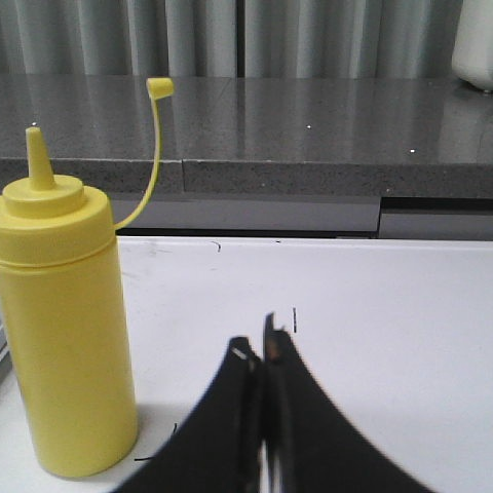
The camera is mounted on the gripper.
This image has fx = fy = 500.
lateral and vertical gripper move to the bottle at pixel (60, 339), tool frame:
Left by 10.1 cm; down by 6.9 cm.
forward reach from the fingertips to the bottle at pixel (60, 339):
12.3 cm.
